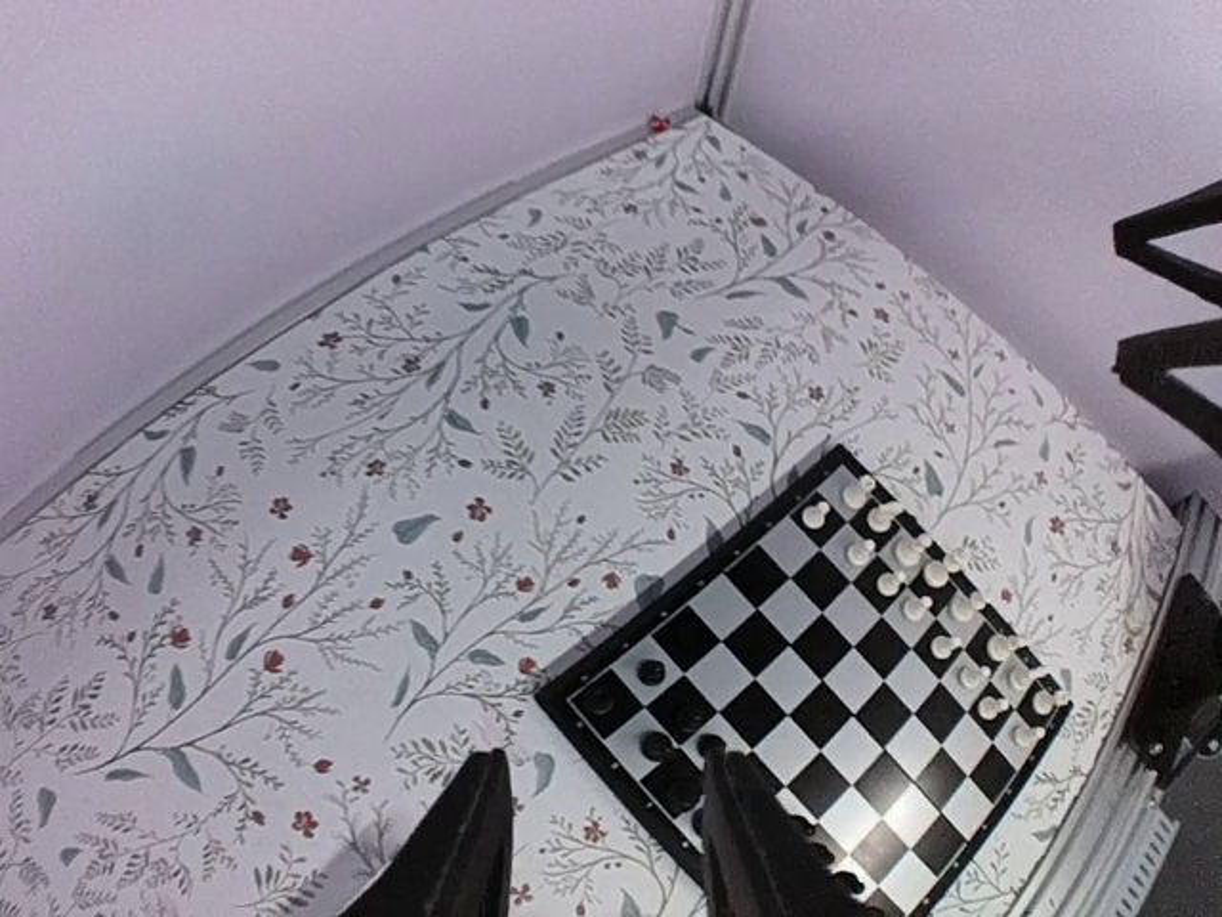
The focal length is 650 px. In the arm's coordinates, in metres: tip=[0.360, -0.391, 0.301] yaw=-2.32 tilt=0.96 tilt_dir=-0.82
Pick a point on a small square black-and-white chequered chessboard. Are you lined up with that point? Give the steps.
Small square black-and-white chequered chessboard: at (783, 650)
Spot straight below the gripper: (553, 780)
Gap right in the image ~ 0.142 m
Gap up in the image ~ 0.078 m
Image right, in the arm's axes = (cos(yaw), sin(yaw)) = (cos(-2.32), sin(-2.32)) = (-0.681, -0.732)
Image up, in the arm's axes = (-sin(yaw), cos(yaw)) = (0.732, -0.681)
Move = gap right * image right + gap up * image up = 0.142 * (-0.681, -0.732) + 0.078 * (0.732, -0.681) = (-0.040, -0.157) m
Target = tip + move = (0.360, -0.391) + (-0.040, -0.157) = (0.320, -0.548) m
Distance to move = sqrt((-0.040)**2 + (-0.157)**2) = 0.162 m
Lined up (within 0.02 m)? 0.162 >= 0.02, so no
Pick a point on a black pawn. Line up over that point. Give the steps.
Black pawn: at (652, 673)
Spot straight below the gripper: (553, 780)
Gap right in the image ~ 0.057 m
Gap up in the image ~ 0.065 m
Image right, in the arm's axes = (cos(yaw), sin(yaw)) = (cos(-2.32), sin(-2.32)) = (-0.681, -0.732)
Image up, in the arm's axes = (-sin(yaw), cos(yaw)) = (0.732, -0.681)
Move = gap right * image right + gap up * image up = 0.057 * (-0.681, -0.732) + 0.065 * (0.732, -0.681) = (0.009, -0.086) m
Target = tip + move = (0.360, -0.391) + (0.009, -0.086) = (0.369, -0.477) m
Distance to move = sqrt(0.009**2 + (-0.086)**2) = 0.086 m
Lined up to begin with (within 0.02 m)? 0.086 >= 0.02, so no
